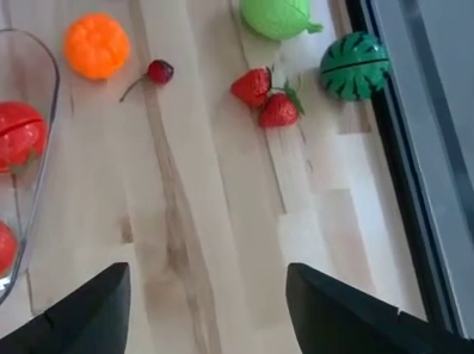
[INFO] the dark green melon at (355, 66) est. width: 0.06 metres
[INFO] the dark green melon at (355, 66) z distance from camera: 0.35 metres
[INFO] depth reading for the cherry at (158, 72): 0.34 metres
